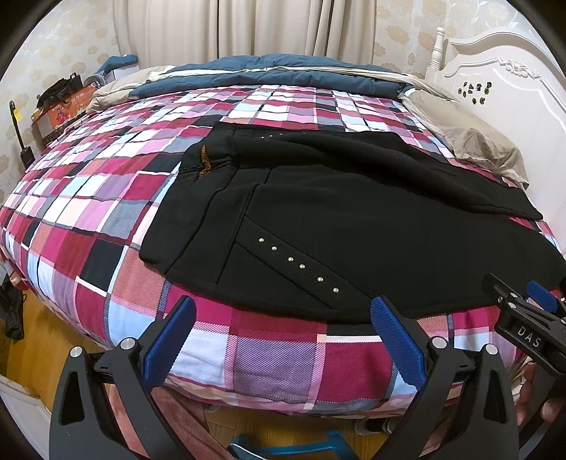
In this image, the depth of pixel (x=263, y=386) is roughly 14.2 centimetres.
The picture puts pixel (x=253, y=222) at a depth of 20.8 centimetres.
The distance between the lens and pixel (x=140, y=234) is 20.2 centimetres.
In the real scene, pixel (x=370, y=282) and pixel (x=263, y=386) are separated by 12.5 centimetres, point to point.
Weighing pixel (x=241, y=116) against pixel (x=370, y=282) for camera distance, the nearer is pixel (x=370, y=282).
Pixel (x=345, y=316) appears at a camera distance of 15.8 centimetres.
